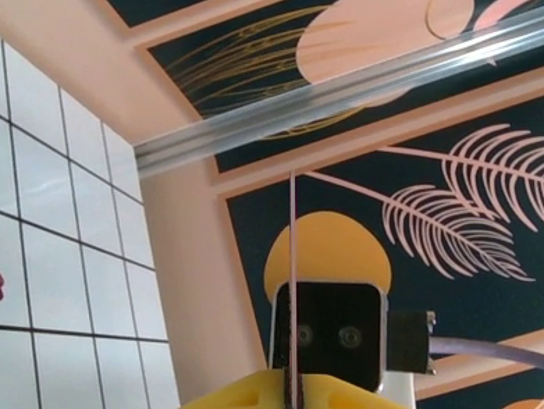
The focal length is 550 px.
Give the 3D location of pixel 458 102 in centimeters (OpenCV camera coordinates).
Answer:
(27.9, -15.3, 81.3)

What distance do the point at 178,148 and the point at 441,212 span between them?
40.9 cm

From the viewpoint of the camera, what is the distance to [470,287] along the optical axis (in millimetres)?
744

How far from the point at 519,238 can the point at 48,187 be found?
0.60 meters

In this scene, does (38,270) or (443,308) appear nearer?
(38,270)

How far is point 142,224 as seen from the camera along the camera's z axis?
0.78 metres

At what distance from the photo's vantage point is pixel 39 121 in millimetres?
585

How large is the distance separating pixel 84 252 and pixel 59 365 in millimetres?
139

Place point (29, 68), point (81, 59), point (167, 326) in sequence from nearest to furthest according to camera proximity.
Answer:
point (29, 68)
point (81, 59)
point (167, 326)

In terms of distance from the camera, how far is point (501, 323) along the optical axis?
72.3 centimetres

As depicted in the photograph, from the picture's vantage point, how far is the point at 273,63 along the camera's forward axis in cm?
75.1

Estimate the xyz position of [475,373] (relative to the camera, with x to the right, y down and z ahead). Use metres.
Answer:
(0.265, 0.220, 0.709)

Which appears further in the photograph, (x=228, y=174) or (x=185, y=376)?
(x=228, y=174)

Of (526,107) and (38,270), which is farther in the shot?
(526,107)

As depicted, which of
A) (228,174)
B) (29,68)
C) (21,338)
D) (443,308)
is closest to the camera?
(21,338)

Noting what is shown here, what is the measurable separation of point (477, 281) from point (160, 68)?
1.661 ft

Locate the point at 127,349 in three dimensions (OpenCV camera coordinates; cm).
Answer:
(-16.1, 16.2, 62.0)

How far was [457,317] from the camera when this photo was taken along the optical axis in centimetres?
73.8

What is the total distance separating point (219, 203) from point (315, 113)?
8.01 inches

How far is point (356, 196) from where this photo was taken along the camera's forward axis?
812mm

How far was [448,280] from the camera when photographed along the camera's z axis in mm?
752

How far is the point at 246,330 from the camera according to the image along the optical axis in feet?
2.58

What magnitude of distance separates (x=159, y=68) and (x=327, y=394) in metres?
0.66
